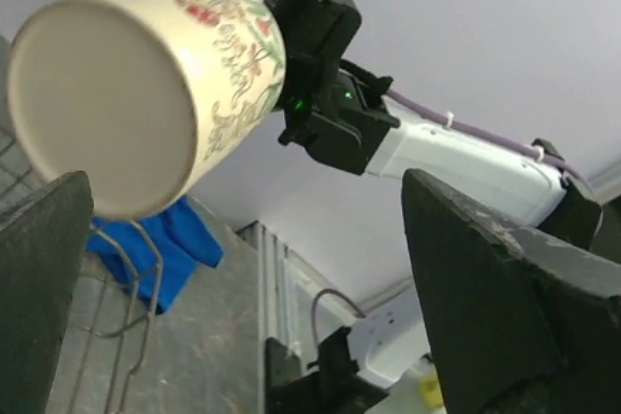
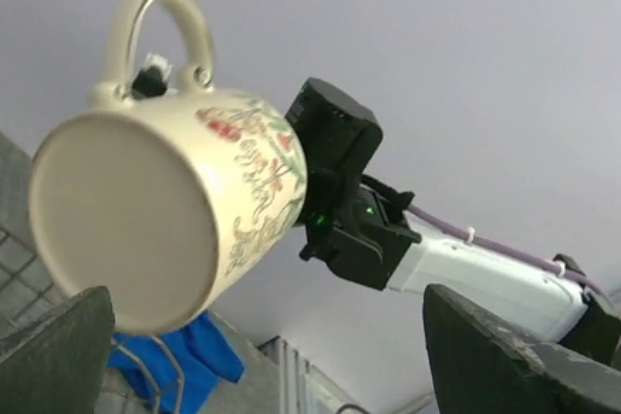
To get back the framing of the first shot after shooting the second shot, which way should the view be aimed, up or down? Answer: down
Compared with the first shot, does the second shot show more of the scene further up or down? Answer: up
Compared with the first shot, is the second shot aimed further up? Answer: yes
